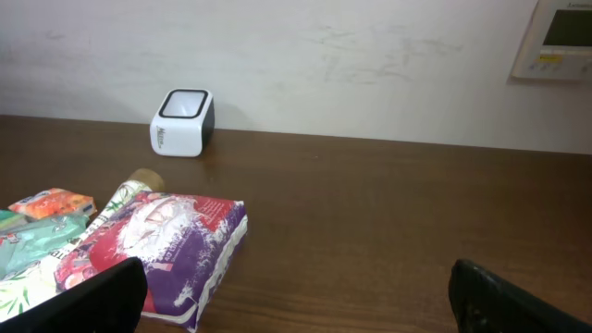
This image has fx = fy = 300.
[request] I need to line up with the teal pack at x=31, y=240. How far sideways? [centimetres] Positive means right.
[reply] -25.5
[request] Can you tell how far the teal pack at x=31, y=240 is from the camera? [centimetres]
[reply] 28.8
